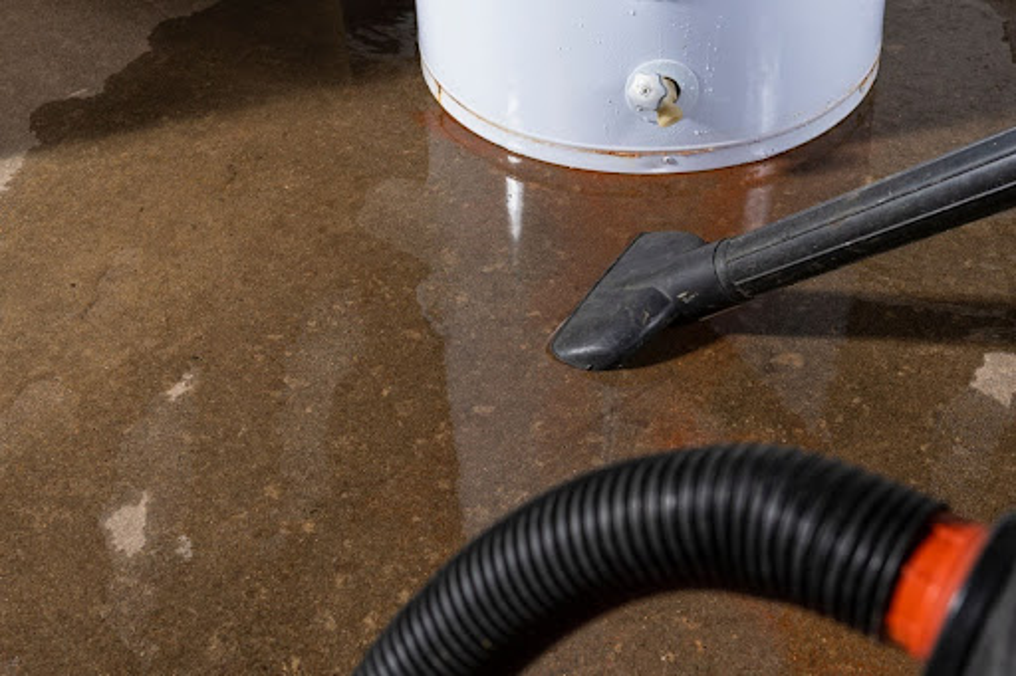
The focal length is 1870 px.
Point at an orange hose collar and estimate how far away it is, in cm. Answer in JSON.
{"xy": [933, 583], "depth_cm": 101.2}
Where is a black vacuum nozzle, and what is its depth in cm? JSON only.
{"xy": [641, 300], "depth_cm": 155.9}
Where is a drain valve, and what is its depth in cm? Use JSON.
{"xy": [661, 92], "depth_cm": 165.7}
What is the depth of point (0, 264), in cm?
169.6
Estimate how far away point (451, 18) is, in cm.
173.5
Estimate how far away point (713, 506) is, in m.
1.064
